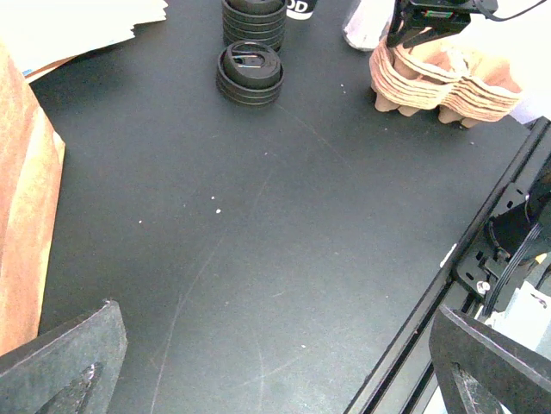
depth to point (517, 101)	44.6 centimetres
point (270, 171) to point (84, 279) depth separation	10.2 centimetres
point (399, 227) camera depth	41.2 centimetres
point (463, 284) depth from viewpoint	38.9 centimetres
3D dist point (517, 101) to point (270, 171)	34.7 centimetres
